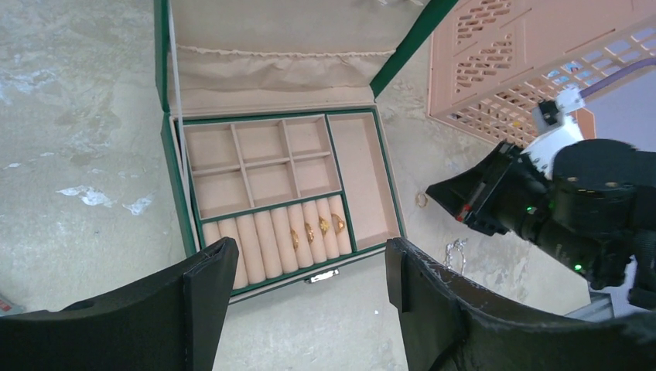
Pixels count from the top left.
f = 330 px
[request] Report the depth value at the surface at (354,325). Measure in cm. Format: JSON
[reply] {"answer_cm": 40.0}
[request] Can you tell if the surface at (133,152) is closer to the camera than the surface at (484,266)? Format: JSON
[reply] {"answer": true}
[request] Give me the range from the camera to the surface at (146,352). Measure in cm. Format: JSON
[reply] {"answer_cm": 7.4}
